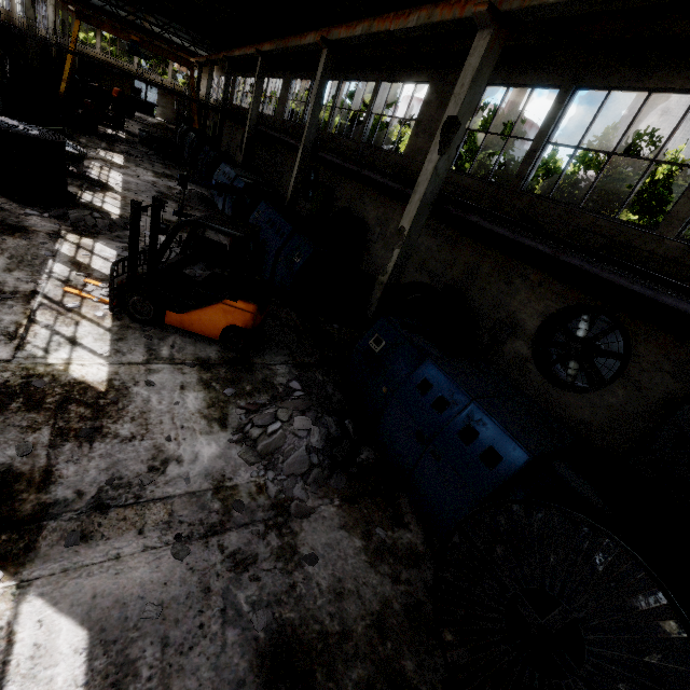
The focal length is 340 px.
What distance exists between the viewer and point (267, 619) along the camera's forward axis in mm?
3428

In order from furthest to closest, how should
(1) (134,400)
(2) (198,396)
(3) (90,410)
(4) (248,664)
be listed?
1. (2) (198,396)
2. (1) (134,400)
3. (3) (90,410)
4. (4) (248,664)

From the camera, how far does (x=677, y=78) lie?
7.24m

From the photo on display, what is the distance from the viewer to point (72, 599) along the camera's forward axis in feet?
10.1

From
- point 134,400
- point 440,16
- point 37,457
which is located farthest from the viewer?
point 440,16

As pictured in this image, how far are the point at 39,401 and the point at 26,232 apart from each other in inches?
250

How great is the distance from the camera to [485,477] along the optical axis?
4.43m

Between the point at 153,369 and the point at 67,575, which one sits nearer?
the point at 67,575

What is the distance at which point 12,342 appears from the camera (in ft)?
17.6

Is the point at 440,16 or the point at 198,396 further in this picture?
the point at 440,16

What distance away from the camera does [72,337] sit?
5895mm

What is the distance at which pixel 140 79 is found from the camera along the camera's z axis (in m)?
22.0

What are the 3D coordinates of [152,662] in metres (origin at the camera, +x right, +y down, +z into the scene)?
(-1.63, 2.69, 2.92)

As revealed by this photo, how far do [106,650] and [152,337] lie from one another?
4.88m

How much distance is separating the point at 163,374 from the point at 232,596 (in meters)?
3.69

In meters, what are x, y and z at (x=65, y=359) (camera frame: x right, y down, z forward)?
(-4.40, 0.23, 5.43)

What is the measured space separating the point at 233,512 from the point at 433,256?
11039mm

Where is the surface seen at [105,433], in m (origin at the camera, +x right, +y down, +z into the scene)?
(-3.18, 1.18, 4.57)

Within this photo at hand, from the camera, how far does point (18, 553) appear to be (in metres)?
3.23

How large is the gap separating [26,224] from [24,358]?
19.3ft

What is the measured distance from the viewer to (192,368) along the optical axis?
627 centimetres

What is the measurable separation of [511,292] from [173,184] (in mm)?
17207

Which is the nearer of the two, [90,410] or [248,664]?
[248,664]
